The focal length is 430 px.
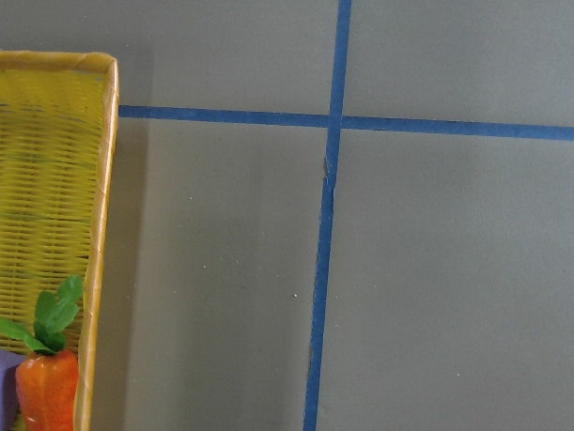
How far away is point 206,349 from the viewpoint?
0.354m

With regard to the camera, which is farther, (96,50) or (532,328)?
(96,50)

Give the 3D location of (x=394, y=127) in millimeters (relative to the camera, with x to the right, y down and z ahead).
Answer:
(85, -70, 344)

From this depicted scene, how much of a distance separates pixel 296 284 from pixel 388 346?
0.086 meters

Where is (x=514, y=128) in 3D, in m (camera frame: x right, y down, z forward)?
(0.175, -0.067, 0.334)

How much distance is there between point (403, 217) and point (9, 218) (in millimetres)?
326

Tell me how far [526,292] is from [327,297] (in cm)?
15.1

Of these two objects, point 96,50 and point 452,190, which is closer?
point 452,190

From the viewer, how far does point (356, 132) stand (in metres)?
0.347

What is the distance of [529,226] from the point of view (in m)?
0.331

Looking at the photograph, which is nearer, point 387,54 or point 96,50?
point 387,54

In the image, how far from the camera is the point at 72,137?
14.29 inches

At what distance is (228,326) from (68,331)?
5.14 inches

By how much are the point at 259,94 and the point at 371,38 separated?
10.0 centimetres

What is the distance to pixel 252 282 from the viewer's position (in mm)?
352

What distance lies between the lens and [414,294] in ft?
1.110

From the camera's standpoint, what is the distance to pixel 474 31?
0.339 metres

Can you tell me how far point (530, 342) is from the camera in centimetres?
32.9

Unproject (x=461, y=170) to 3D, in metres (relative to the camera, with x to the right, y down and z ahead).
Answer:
(0.135, -0.035, 0.337)

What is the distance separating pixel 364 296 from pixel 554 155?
0.180 meters

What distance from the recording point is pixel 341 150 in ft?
1.141
